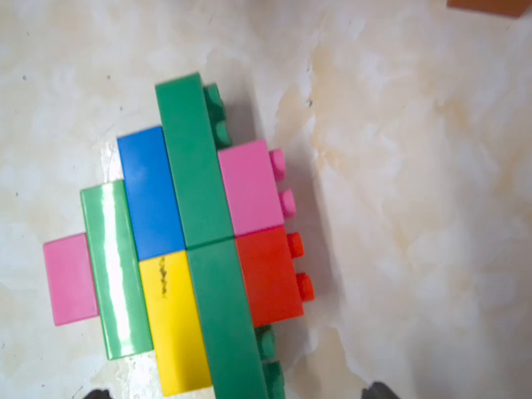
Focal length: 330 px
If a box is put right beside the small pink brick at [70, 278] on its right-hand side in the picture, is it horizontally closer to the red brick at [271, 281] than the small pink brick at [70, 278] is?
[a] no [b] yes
[b] yes
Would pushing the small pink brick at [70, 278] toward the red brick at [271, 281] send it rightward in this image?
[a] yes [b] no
[a] yes
